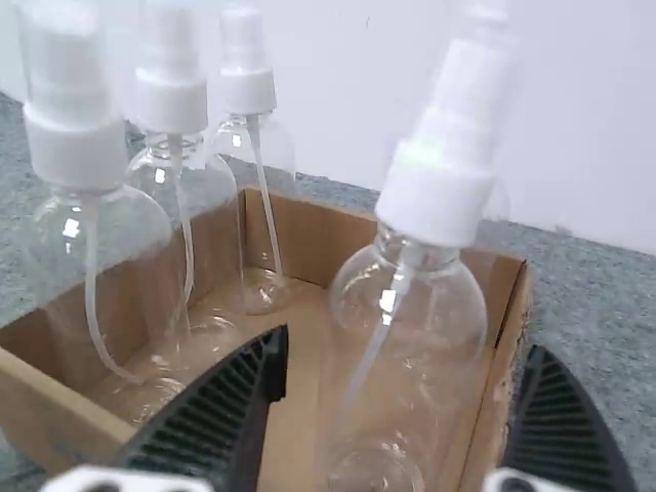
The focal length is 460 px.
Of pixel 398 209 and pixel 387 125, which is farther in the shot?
pixel 387 125

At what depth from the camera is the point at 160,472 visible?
77 mm

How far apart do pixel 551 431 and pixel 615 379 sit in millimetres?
169

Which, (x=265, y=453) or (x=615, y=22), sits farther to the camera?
(x=615, y=22)

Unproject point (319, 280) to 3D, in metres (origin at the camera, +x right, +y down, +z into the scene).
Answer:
(-0.011, 0.019, 0.265)

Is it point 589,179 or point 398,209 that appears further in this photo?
point 589,179

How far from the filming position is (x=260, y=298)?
0.822 feet

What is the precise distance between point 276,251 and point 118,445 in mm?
136

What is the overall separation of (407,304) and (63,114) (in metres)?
0.092

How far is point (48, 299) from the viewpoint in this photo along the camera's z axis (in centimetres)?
14.7

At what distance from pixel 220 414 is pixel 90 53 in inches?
3.31

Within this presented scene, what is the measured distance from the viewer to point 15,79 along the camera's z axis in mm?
492

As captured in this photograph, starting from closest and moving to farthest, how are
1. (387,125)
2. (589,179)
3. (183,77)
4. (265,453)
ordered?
(183,77), (265,453), (589,179), (387,125)

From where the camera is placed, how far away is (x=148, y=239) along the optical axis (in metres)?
0.143

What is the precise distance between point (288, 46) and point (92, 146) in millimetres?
279

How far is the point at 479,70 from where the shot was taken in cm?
8.9

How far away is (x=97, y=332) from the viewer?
0.557 ft

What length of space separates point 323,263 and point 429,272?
0.154 metres

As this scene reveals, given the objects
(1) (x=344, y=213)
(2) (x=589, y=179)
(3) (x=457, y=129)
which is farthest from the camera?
(2) (x=589, y=179)

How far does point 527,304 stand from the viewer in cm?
17.8

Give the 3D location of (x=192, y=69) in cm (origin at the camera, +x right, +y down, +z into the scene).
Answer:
(-4.6, -5.6, 14.6)

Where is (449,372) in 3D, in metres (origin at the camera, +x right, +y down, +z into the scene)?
(0.029, 0.033, 0.121)

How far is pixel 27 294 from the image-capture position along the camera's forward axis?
0.246 meters
